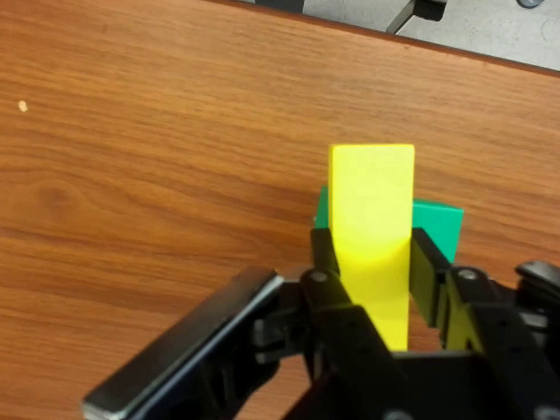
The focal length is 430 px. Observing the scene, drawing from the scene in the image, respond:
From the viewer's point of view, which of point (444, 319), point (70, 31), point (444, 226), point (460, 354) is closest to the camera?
point (460, 354)

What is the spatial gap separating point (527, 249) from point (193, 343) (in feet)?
0.73

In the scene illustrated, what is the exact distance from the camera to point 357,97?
0.771ft

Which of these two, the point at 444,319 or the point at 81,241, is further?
the point at 81,241

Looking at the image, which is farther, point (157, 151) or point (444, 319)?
point (157, 151)

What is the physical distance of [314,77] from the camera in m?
0.23

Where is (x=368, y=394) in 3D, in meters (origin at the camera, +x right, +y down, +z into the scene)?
(0.015, 0.032, 0.074)

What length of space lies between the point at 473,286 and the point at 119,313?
0.20 metres

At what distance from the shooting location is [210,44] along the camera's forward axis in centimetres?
23.2

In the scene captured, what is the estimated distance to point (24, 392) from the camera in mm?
253

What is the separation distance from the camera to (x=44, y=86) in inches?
9.25

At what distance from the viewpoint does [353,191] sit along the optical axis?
0.15 meters

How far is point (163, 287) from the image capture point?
0.25 m

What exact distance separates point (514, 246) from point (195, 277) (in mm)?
187

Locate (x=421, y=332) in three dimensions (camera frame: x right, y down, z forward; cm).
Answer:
(8.4, 7.3, 24.9)

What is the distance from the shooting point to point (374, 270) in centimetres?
15.6

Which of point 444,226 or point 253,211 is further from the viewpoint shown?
point 253,211

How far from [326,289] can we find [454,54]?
179 mm

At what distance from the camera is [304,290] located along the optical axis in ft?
0.39

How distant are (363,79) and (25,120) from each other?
0.18 m

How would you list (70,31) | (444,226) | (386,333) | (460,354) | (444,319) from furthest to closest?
(70,31), (444,226), (386,333), (444,319), (460,354)

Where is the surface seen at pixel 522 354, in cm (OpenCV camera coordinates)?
(5.0, 3.0, 8.5)

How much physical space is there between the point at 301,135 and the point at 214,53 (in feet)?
0.21
